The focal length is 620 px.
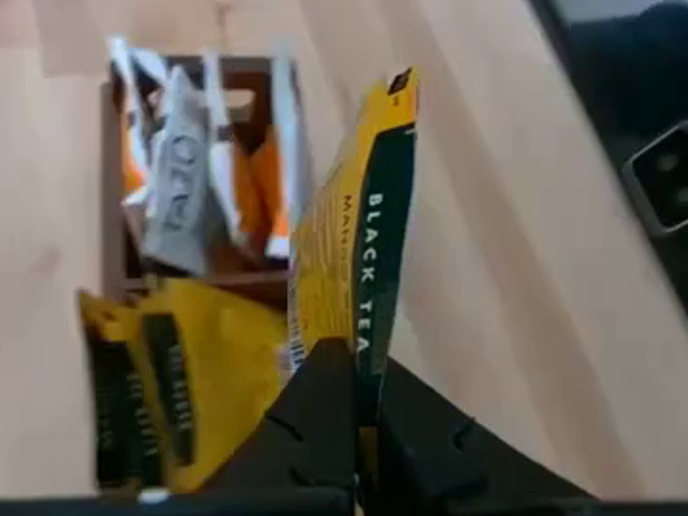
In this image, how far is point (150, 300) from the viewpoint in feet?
0.60

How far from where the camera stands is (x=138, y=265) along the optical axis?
0.20 meters

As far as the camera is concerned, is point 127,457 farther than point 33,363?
No

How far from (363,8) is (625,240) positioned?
0.19 meters

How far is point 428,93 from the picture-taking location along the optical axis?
33.2cm

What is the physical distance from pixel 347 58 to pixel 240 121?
139 millimetres

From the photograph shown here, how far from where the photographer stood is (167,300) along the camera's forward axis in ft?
0.60

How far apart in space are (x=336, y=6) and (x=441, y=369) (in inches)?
7.93

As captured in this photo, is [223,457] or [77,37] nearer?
[223,457]

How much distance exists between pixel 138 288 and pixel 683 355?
259 mm

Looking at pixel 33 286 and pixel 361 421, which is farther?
pixel 33 286

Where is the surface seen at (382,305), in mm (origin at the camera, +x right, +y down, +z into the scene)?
(5, 7, 93)

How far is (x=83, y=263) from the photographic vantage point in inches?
9.88

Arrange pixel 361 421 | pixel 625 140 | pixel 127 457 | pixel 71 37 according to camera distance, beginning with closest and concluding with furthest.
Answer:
pixel 361 421, pixel 127 457, pixel 71 37, pixel 625 140

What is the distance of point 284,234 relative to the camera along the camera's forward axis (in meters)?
0.20

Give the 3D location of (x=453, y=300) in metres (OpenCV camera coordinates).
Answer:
(0.049, 0.019, 0.289)

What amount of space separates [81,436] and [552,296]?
0.716ft

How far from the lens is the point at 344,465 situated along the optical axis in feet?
0.21

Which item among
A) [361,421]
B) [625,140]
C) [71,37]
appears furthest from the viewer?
[625,140]

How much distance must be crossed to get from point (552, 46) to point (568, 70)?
0.056 ft

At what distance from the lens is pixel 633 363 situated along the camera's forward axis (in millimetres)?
301

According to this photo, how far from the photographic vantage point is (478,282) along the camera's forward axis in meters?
0.30

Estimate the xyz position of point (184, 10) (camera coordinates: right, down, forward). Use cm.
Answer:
(-8.2, -12.6, 31.2)
